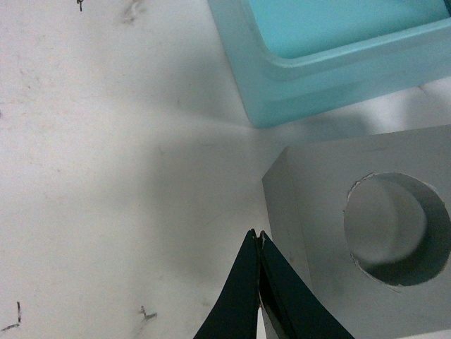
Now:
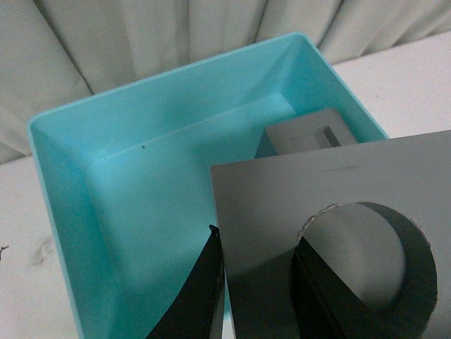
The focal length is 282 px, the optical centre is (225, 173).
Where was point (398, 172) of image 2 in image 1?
moved
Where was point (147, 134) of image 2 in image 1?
out of view
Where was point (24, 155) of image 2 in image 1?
out of view
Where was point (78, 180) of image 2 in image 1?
out of view
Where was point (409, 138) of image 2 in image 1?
moved
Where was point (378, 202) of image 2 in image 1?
moved
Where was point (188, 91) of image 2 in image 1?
out of view
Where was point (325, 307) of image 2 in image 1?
on the gripper
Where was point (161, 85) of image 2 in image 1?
out of view
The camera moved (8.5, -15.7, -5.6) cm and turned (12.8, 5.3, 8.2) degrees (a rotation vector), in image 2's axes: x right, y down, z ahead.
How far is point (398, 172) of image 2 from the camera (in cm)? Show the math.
In image 1: it moved, so can't triangulate
Estimated depth ≈ 8.9 cm
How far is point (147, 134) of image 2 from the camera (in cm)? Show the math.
In image 1: out of view, so can't triangulate
Estimated depth ≈ 35.6 cm
